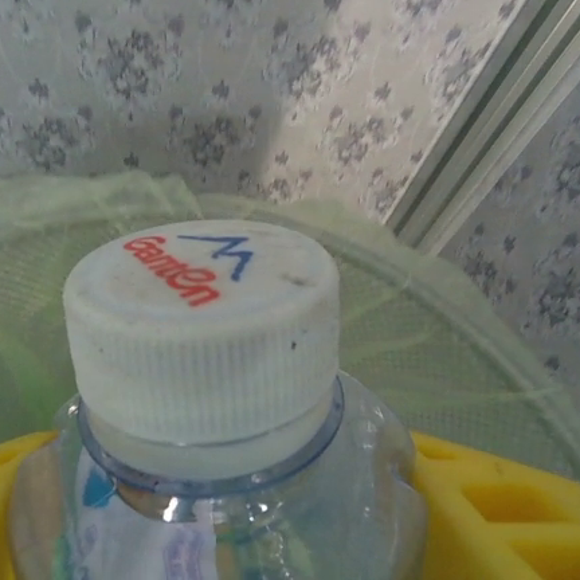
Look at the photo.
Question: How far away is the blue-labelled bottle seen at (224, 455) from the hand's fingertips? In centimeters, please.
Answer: 2.7

